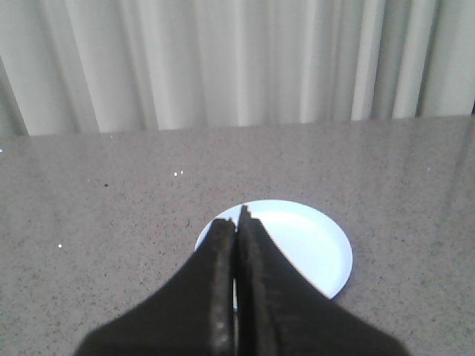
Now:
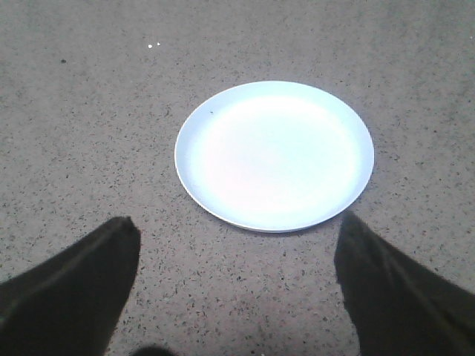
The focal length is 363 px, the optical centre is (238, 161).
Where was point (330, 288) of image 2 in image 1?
out of view
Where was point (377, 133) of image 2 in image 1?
[356, 242]
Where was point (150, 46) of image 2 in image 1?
[175, 174]
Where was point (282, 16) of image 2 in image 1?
[279, 152]
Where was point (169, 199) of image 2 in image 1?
hidden
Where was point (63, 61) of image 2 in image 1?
[106, 185]
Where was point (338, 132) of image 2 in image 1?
[325, 240]
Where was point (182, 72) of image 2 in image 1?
[200, 193]
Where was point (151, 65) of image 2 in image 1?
[176, 188]
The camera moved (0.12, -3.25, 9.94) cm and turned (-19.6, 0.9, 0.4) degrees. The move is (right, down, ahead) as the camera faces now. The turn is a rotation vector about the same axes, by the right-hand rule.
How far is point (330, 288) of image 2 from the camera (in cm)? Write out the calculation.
Same point in image 1: out of view, so can't triangulate
Estimated depth ≈ 27.4 cm
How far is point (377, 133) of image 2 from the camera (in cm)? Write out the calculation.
Same point in image 1: (356, 242)
Lens distortion: small
Corrected for the turn = (356, 242) rotated by (19.6, -0.9, -0.4) degrees = (348, 115)
Shift in x = 348 - 377 = -29 px
Pixels from centre = 348 - 238 = 110 px
Depth = (focal length · move right - pixels from centre · move ahead) / shift = (363 · 0.12 - 110 · 9.94) / (-29) = (43.56 - 1093.4) / (-29) = -1049.84 / (-29) = 36.2 cm
